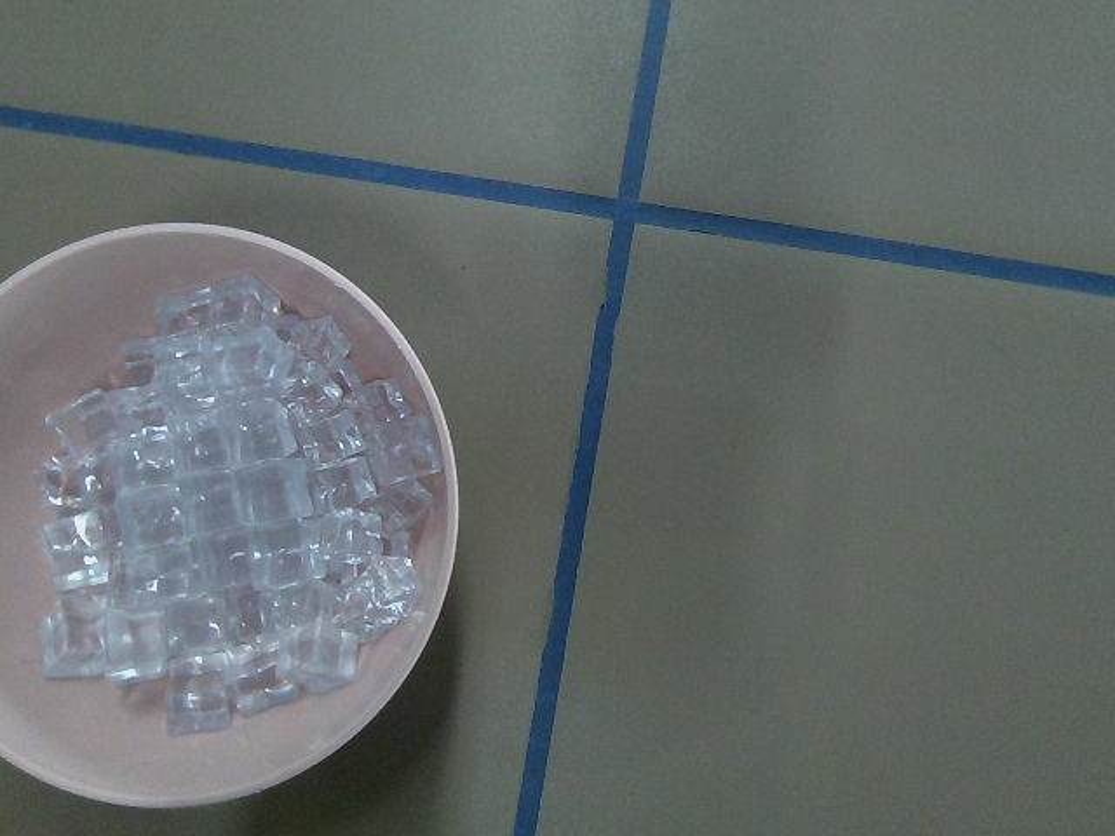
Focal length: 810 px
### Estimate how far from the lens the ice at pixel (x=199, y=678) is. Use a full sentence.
The camera sees the ice at pixel (x=199, y=678) at a depth of 0.319 meters.

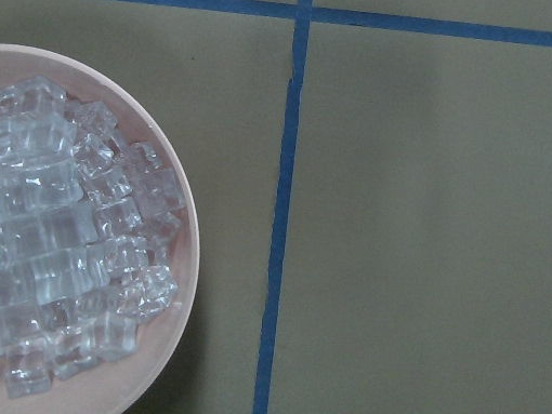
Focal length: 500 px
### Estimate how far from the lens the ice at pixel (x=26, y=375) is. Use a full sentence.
The camera sees the ice at pixel (x=26, y=375) at a depth of 0.285 meters.

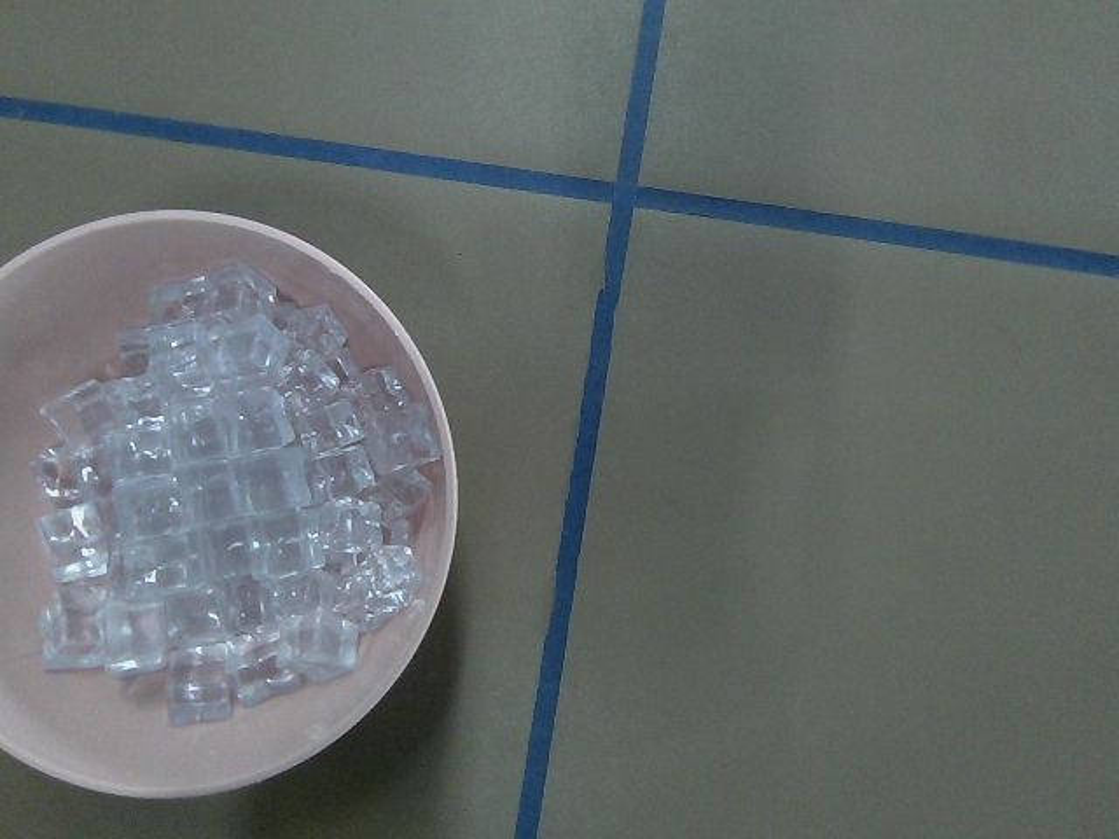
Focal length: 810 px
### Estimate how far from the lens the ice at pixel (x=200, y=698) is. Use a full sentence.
The camera sees the ice at pixel (x=200, y=698) at a depth of 0.317 meters.

